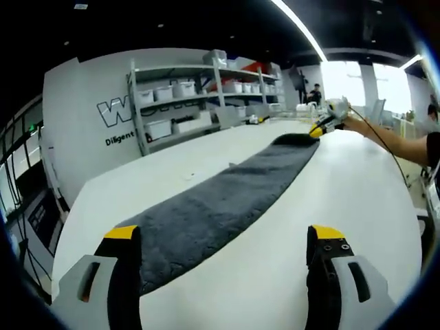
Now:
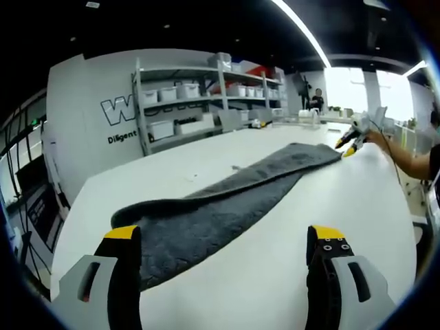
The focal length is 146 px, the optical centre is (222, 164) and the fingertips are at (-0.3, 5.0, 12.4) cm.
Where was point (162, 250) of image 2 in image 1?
[157, 255]
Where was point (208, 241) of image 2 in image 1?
[204, 244]
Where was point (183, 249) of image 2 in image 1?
[178, 254]
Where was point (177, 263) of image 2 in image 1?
[172, 268]
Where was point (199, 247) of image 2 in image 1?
[194, 251]
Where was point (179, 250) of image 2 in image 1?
[173, 254]
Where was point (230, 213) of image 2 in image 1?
[227, 213]
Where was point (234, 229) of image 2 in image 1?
[231, 231]
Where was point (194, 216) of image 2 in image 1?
[190, 218]
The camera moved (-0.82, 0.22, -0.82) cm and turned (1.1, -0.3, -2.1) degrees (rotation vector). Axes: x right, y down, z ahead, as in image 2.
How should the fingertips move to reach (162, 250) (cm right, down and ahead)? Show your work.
Same point in image 1: (157, 255)
Lens distortion: too large to triangulate
Depth by eye ≈ 17.0 cm
Right of the camera ≈ -8.6 cm
Down from the camera ≈ 12.3 cm
From the fingertips = (right, down, depth) - fingertips = (-8.6, 12.3, 17.0) - (-0.3, 5.0, 12.4) = (-8.3, 7.3, 4.6) cm
Between the fingers? no
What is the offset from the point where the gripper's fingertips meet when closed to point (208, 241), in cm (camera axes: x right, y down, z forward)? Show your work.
Same point in image 1: (204, 244)
Lens distortion: too large to triangulate
Depth by eye ≈ 18.9 cm
Right of the camera ≈ -2.1 cm
Down from the camera ≈ 11.0 cm
From the fingertips = (right, down, depth) - fingertips = (-2.1, 11.0, 18.9) - (-0.3, 5.0, 12.4) = (-1.8, 6.0, 6.5) cm
Between the fingers? no
